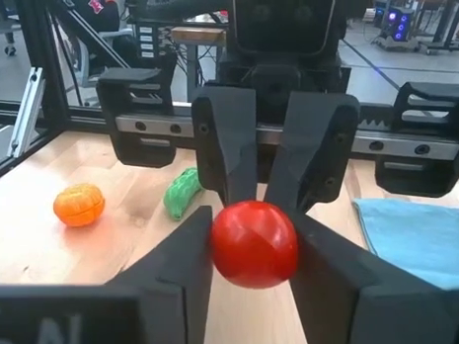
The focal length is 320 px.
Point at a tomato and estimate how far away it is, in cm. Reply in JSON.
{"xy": [256, 242], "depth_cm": 8.5}
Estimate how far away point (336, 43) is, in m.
0.158
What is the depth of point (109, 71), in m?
0.172
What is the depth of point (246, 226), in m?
0.087
